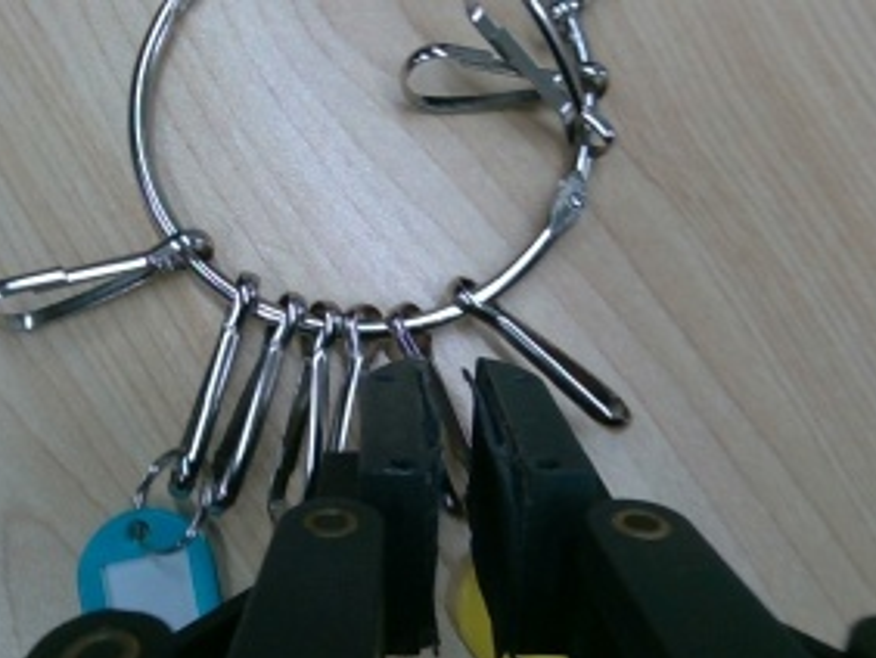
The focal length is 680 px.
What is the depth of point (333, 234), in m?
0.122
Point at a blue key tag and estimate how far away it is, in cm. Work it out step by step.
Pixel: (132, 578)
Opposite edges: (85, 551), (216, 579)
Apparent size = √((216 − 85)² + (579 − 551)²) = 134 px
Physical size ≈ 2.1 cm
Distance from the camera = focal length × physical size / apparent size = 680 × 2.1 / 134 = 10.7 cm
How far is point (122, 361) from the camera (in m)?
0.115
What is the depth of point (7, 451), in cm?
11.1
